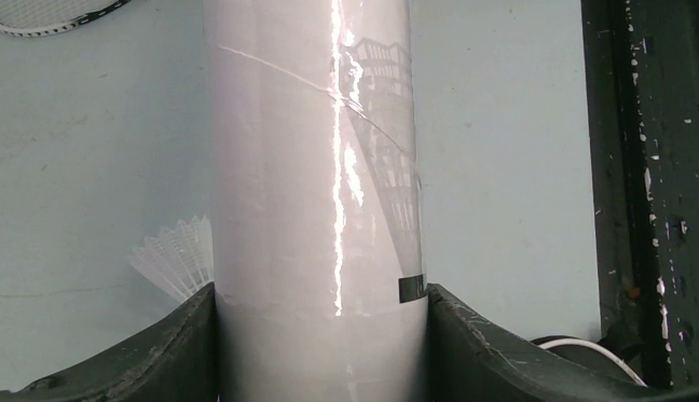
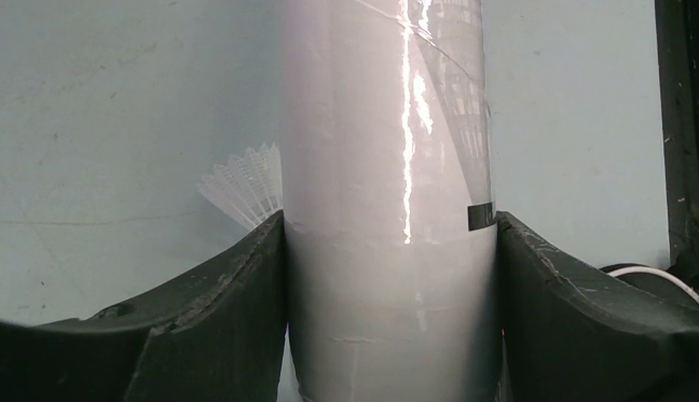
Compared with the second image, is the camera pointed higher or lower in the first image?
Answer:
higher
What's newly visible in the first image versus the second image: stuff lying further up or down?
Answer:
up
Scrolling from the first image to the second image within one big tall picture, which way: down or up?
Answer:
down
